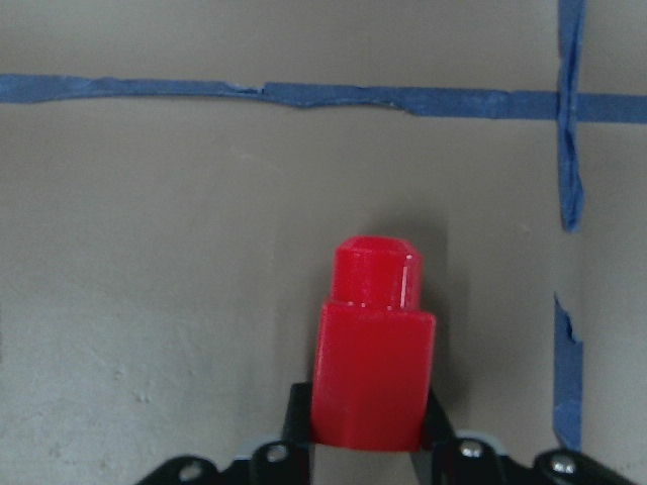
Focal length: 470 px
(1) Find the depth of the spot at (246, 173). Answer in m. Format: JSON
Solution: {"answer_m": 0.160}
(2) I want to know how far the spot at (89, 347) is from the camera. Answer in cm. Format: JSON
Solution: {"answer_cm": 15.8}
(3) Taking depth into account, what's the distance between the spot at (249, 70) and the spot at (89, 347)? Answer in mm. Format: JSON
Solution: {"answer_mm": 108}
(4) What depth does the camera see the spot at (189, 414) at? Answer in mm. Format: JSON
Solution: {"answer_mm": 159}
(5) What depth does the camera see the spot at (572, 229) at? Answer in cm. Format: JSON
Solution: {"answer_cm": 16.3}
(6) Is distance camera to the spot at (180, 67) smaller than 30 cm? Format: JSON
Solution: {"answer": true}
